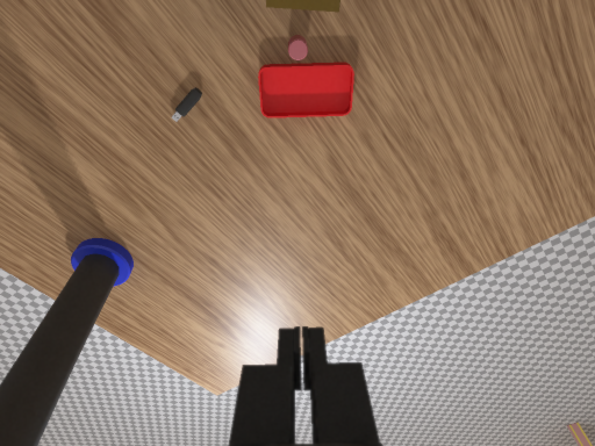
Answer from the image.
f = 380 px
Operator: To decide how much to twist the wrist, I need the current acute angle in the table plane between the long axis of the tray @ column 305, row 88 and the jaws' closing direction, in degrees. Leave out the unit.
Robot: 0
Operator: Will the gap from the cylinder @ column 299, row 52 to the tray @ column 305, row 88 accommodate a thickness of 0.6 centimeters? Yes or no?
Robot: yes
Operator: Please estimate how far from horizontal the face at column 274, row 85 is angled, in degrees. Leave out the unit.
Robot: 0
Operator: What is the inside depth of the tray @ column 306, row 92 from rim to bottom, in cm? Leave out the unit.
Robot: 1.2
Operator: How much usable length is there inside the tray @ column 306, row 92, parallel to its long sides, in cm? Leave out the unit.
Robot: 10.8
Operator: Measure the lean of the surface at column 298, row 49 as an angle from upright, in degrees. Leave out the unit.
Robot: 90
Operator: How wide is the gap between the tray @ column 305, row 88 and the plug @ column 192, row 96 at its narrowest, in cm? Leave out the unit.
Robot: 7.0
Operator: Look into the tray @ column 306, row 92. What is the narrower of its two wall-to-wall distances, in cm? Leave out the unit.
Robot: 5.6
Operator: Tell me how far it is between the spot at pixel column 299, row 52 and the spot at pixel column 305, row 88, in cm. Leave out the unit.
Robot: 5.3
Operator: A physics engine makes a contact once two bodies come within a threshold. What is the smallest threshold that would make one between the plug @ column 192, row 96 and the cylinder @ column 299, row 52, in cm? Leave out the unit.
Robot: 11.7
